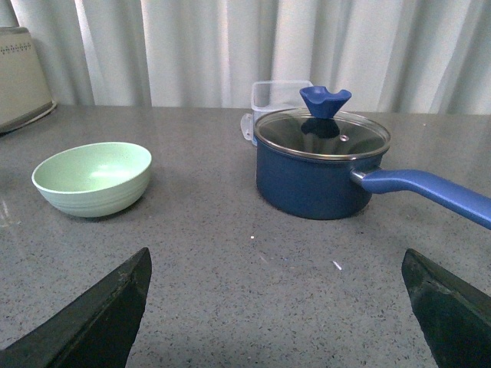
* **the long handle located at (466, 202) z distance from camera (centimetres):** 24
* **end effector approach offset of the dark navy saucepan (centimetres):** 22
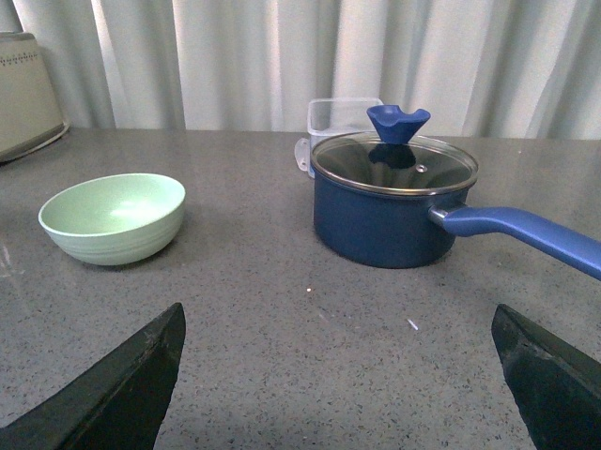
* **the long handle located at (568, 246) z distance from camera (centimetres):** 24
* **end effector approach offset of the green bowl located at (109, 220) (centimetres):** 29
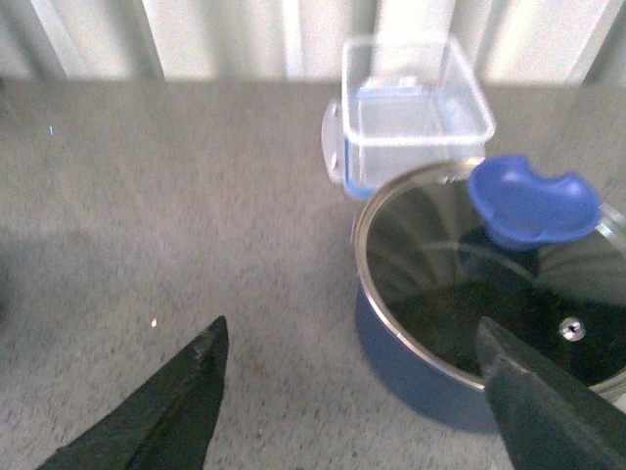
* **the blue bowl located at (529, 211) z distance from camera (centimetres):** 19
